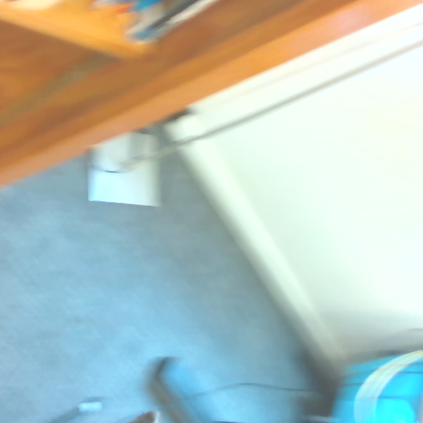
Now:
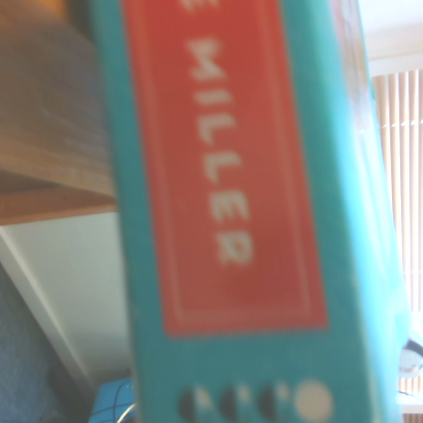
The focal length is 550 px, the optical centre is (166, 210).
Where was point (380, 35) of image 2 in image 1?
out of view
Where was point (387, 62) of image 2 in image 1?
out of view
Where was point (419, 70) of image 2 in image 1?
out of view
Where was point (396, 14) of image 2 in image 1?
out of view
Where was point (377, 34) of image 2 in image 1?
out of view
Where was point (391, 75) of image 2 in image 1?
out of view
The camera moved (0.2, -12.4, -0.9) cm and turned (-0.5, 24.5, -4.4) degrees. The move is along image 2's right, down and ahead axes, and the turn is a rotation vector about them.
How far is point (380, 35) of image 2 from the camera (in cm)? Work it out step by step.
Same point in image 1: out of view, so can't triangulate
Depth ≈ 105.2 cm
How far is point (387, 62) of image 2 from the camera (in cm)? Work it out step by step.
Same point in image 1: out of view, so can't triangulate
Depth ≈ 107.5 cm
